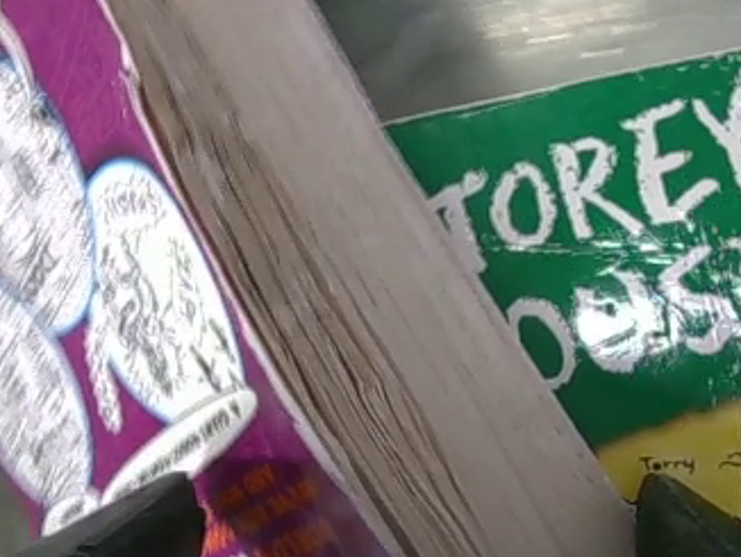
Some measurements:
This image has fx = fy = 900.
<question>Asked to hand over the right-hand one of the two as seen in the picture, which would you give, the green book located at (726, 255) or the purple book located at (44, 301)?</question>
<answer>the green book</answer>
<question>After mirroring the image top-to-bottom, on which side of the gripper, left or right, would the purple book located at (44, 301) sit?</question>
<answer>left</answer>
